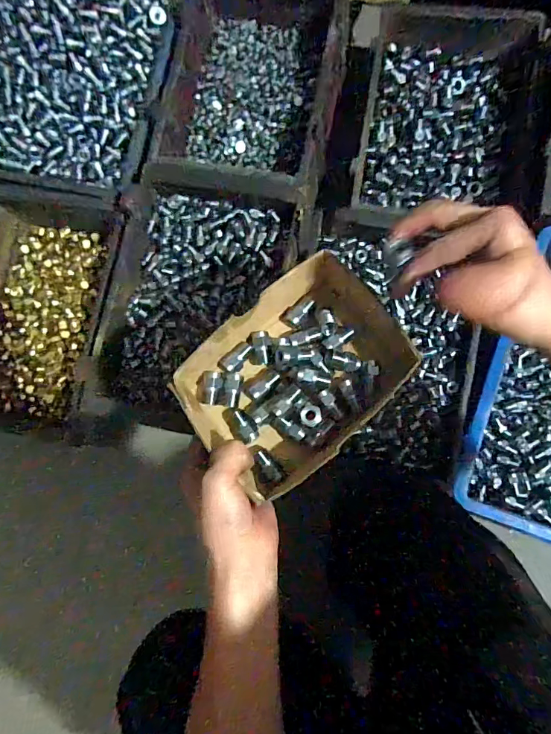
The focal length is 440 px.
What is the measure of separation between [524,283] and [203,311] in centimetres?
44.5

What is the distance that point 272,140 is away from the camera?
699mm

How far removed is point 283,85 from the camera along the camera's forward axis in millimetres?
703

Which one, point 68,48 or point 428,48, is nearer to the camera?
point 68,48

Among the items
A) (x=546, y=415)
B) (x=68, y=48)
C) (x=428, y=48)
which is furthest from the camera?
(x=428, y=48)

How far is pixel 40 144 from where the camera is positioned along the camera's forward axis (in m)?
0.679

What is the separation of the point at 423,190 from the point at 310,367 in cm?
45.4

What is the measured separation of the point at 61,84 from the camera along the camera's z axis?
2.188 feet

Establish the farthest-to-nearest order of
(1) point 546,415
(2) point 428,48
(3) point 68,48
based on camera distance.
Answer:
(2) point 428,48 > (3) point 68,48 > (1) point 546,415

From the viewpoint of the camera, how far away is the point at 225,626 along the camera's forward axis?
0.296 m

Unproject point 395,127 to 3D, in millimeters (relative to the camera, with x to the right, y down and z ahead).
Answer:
(191, -378, 690)

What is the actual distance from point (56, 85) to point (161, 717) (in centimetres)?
80.0

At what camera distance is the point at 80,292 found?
714mm

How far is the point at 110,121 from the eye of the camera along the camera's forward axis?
68.6 centimetres

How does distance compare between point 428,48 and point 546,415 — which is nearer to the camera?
point 546,415

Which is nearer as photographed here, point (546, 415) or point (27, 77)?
point (546, 415)

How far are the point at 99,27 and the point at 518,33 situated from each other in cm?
64.2

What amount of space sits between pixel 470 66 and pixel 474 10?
7.3cm

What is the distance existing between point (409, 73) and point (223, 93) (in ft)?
0.996

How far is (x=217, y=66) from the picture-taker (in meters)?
0.733

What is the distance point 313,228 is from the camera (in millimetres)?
630

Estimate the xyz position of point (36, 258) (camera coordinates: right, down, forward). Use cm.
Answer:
(-39.1, -17.7, 74.3)

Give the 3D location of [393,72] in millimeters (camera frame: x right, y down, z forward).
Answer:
(193, -479, 712)
